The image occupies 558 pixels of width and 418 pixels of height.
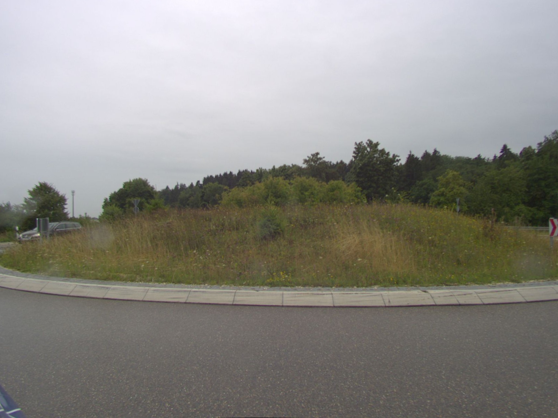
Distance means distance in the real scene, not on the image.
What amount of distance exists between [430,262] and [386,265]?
1516 millimetres

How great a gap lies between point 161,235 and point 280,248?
398 cm

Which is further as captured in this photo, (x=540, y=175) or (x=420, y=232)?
(x=540, y=175)

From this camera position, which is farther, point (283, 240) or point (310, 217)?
point (310, 217)

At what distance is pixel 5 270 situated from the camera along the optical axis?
8454 mm

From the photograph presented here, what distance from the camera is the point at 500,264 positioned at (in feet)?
28.6

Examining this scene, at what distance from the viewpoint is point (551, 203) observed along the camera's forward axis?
42514mm

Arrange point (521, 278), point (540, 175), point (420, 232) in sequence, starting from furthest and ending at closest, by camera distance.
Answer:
point (540, 175), point (420, 232), point (521, 278)

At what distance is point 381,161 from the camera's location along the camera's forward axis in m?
45.1

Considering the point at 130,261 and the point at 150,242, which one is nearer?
the point at 130,261

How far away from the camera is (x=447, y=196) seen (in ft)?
135

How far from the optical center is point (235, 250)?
9.04 meters

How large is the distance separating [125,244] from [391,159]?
40.4m

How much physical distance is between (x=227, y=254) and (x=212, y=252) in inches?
18.5

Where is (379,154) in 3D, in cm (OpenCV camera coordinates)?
(1320, -701, 4646)

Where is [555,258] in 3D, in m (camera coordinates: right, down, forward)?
(6.79, 1.18, 8.93)

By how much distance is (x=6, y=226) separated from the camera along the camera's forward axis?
29098mm

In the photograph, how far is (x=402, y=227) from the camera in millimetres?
10542

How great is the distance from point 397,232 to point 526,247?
3641 mm

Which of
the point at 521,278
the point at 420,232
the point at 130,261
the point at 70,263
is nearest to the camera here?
the point at 521,278

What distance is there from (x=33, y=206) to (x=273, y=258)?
108 ft

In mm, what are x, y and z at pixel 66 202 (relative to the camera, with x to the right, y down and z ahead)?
(-21090, -591, 33495)

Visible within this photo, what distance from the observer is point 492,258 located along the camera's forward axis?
8984mm
